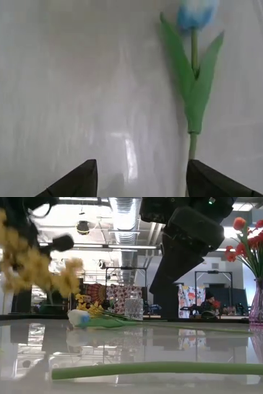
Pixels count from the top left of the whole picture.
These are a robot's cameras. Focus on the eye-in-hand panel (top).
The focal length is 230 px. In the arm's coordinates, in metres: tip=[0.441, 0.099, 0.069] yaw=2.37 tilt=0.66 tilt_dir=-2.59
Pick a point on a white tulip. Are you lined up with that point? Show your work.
White tulip: pixel (193, 68)
Going straight down, the gripper lands at: (118, 179)
Offset right in the picture ≈ 0.062 m
Offset up in the picture ≈ 0.094 m
Picture right, in the arm's axes = (cos(yaw), sin(yaw)) = (cos(2.37), sin(2.37)) = (-0.717, 0.697)
Picture up, in the arm's axes = (-sin(yaw), cos(yaw)) = (-0.697, -0.717)
Move = offset right × picture right + offset up × picture up = 0.062 × (-0.717, 0.697) + 0.094 × (-0.697, -0.717) = (-0.110, -0.024) m
Goal = tip + move = (0.441, 0.099) + (-0.110, -0.024) = (0.331, 0.075) m
Length of the move = √((-0.110)² + (-0.024)²) = 0.113 m
Lined up (within 0.02 m)? 0.113 ≥ 0.02, so no
